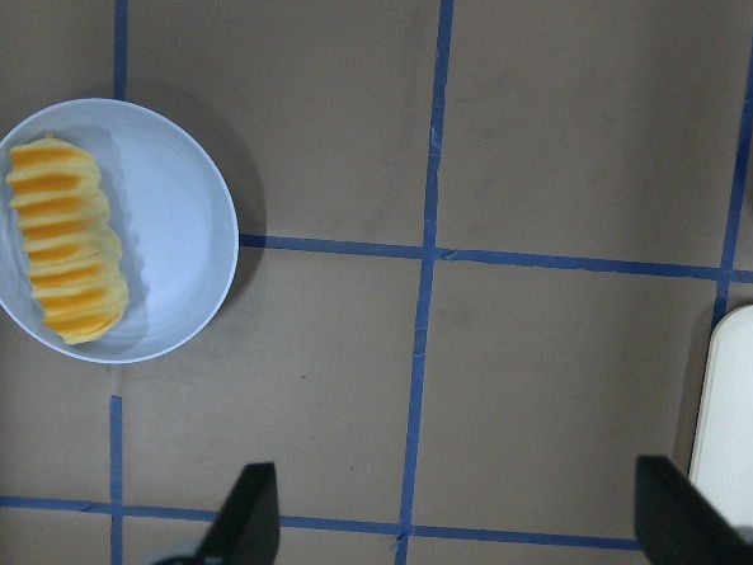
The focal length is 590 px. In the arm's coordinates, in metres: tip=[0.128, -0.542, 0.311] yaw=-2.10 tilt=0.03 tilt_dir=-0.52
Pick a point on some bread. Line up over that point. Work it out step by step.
Bread: pixel (71, 246)
Going straight down, the gripper lands at: (425, 300)
Gap right in the picture ~ -0.257 m
Gap up in the picture ~ 0.050 m
Picture right, in the arm's axes = (cos(yaw), sin(yaw)) = (cos(-2.10), sin(-2.10)) = (-0.505, -0.863)
Picture up, in the arm's axes = (-sin(yaw), cos(yaw)) = (0.863, -0.505)
Move = gap right * picture right + gap up * picture up = -0.257 * (-0.505, -0.863) + 0.050 * (0.863, -0.505) = (0.173, 0.197) m
Goal = tip + move = (0.128, -0.542) + (0.173, 0.197) = (0.301, -0.345) m
Distance to move = sqrt(0.173**2 + 0.197**2) = 0.262 m
Lined up before moving (within 0.02 m)? 0.262 >= 0.02, so no
